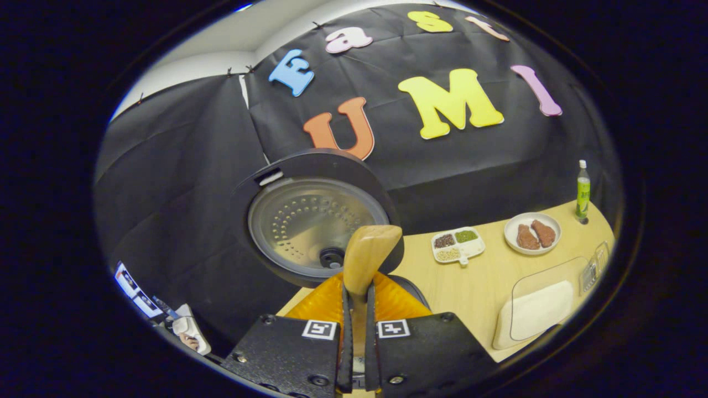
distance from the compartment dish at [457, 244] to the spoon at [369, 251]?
0.498 m
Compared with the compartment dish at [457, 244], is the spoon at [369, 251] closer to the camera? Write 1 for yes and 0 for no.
1
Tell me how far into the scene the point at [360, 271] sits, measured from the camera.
0.109 m
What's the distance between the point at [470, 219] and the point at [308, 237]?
0.663 m
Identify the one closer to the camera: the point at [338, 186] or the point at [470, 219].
the point at [338, 186]
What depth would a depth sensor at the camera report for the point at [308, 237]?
0.221 m
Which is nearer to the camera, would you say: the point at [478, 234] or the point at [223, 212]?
the point at [478, 234]
